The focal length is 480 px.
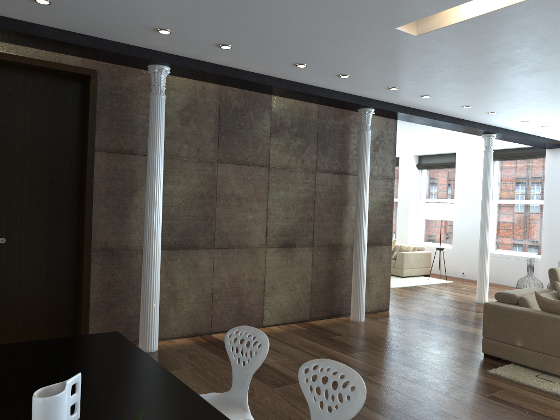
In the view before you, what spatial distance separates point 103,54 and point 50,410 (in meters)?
3.82

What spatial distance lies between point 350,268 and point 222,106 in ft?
9.52

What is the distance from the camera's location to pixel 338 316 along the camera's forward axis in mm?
6775

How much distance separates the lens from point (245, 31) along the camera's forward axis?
4111 mm

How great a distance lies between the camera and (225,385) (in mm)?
4091

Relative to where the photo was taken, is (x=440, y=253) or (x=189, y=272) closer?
(x=189, y=272)

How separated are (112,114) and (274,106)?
200cm

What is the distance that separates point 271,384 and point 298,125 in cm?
336

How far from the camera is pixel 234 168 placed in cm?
576

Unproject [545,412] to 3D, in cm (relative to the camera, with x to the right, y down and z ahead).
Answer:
(208, 158, 380)

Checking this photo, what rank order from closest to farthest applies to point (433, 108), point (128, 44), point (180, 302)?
point (128, 44) < point (180, 302) < point (433, 108)

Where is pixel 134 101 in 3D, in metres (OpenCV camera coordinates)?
(-1.51, -1.13, 5.06)

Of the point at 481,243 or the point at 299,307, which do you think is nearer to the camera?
the point at 299,307

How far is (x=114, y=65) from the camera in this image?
194 inches

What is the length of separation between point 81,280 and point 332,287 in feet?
10.8

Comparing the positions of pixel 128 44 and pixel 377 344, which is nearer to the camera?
pixel 128 44

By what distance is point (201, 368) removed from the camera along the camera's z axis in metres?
4.47

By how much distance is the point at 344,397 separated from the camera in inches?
80.0

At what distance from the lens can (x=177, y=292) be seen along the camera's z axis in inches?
212

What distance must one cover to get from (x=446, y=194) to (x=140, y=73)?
9.11m

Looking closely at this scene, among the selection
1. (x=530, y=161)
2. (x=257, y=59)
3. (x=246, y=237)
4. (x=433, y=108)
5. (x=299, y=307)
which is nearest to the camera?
(x=257, y=59)

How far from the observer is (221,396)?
2.75 m

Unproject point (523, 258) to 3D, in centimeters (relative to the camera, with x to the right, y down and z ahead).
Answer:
(509, 102, 1014)
